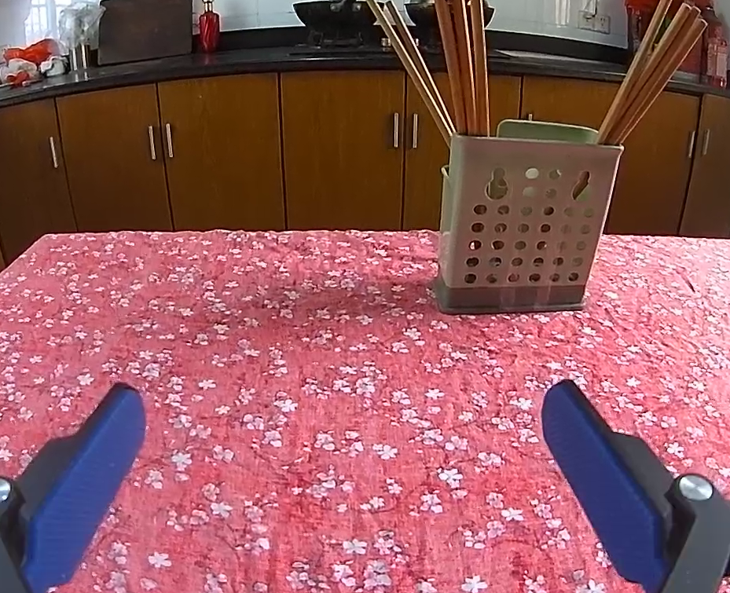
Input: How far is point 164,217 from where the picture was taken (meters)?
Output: 1.503
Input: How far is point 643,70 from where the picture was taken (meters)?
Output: 0.273
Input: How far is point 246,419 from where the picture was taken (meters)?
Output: 0.281
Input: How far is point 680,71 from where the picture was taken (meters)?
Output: 1.555
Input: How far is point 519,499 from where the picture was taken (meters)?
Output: 0.232
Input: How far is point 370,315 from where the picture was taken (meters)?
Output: 0.383
